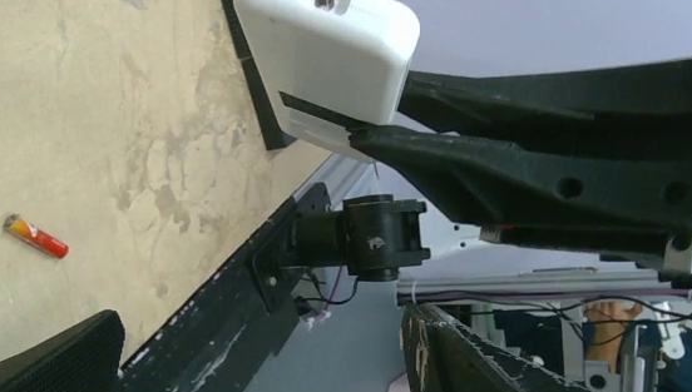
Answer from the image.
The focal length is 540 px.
- the surface at (x=627, y=361) depth: 0.770 m.
- dist the surface at (x=354, y=211) to the surface at (x=193, y=87): 0.195 m.
- which farther the surface at (x=120, y=23) or the surface at (x=193, y=87): The surface at (x=193, y=87).
- the surface at (x=62, y=55) range from camera: 0.361 m.
- the surface at (x=260, y=144) ↔ the surface at (x=627, y=361) distance: 0.592 m.
- the surface at (x=11, y=208) distance from viewpoint: 0.314 m.
